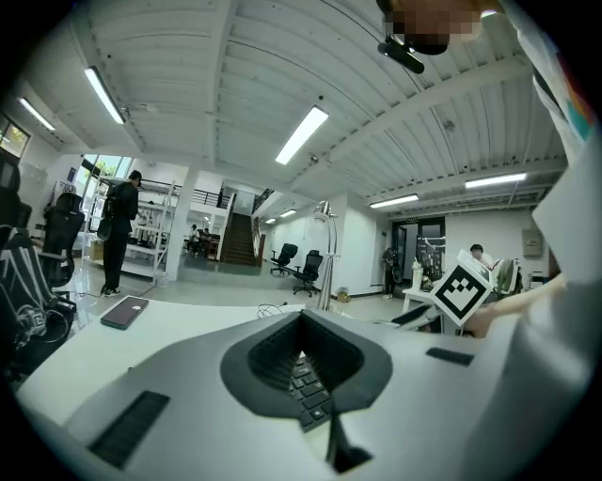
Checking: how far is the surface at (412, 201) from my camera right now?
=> It's roughly 3515 millimeters from the lens.
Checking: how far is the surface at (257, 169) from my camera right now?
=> It's roughly 3309 millimeters from the lens.
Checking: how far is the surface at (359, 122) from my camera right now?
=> It's roughly 1640 millimeters from the lens.
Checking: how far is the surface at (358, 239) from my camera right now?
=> It's roughly 3993 millimeters from the lens.
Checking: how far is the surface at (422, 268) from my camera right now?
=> It's roughly 1225 millimeters from the lens.
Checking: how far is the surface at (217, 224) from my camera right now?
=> It's roughly 4707 millimeters from the lens.
